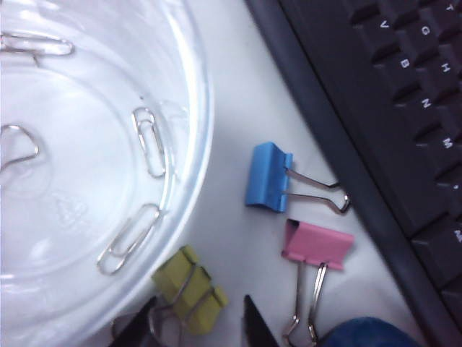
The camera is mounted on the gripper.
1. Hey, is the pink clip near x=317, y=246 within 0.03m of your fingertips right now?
no
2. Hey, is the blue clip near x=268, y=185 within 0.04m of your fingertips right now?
no
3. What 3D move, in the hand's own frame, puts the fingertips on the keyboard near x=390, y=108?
right 0.072m, up 0.032m, forward 0.071m
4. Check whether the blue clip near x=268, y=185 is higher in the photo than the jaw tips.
yes
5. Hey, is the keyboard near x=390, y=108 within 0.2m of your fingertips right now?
yes
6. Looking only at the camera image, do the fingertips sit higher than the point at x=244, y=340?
yes
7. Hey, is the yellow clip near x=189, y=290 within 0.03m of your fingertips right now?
yes
